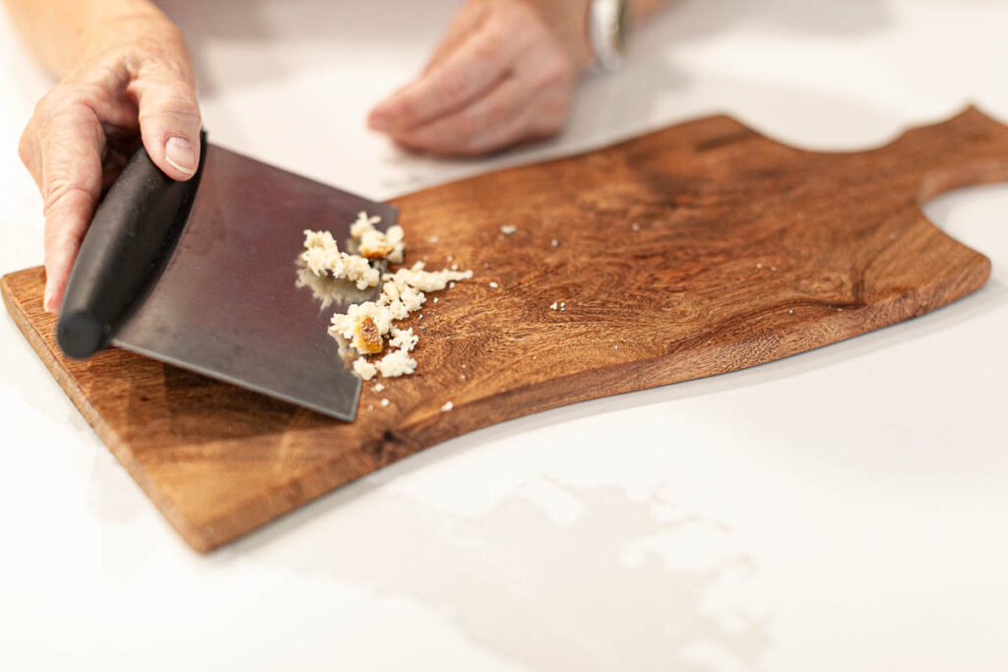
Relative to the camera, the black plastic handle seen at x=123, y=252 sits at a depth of 47.2 centimetres.
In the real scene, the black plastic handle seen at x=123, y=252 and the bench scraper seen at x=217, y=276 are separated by 4.1 centimetres, point to point.
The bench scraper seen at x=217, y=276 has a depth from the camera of 50.0 centimetres.
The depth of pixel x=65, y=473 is 47.5 centimetres.
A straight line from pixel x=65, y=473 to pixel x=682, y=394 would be 24.2 centimetres long.
